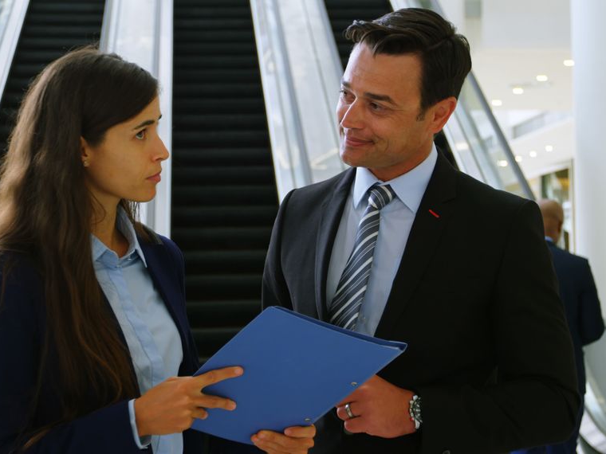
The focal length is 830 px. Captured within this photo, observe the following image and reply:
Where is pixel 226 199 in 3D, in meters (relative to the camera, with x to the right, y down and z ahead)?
(-0.67, -0.24, 7.28)

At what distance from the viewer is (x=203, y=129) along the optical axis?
8348mm

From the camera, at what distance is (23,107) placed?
2048 millimetres

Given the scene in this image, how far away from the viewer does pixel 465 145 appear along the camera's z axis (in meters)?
6.82

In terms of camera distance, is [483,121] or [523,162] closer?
[483,121]

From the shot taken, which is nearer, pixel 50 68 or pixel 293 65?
pixel 50 68

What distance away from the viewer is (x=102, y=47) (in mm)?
8039

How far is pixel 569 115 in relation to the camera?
788 inches

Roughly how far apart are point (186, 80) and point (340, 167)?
3002mm

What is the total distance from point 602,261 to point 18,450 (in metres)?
8.24

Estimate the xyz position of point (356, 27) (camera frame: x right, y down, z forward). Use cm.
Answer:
(13, -48, 200)

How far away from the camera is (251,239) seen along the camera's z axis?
22.1 feet

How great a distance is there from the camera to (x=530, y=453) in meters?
4.90

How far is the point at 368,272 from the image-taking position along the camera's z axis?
1.93 m

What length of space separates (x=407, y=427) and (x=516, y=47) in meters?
11.8

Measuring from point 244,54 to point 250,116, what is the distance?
1607 mm

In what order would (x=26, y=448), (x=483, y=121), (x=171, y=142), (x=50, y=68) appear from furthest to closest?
(x=171, y=142), (x=483, y=121), (x=50, y=68), (x=26, y=448)

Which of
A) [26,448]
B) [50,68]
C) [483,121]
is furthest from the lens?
[483,121]

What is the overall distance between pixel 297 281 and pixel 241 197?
530 centimetres

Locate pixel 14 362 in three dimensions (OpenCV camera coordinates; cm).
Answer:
(-59, 28, 169)

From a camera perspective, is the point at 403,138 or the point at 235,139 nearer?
the point at 403,138

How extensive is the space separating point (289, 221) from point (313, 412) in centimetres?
63

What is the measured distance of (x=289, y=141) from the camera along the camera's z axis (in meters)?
7.23
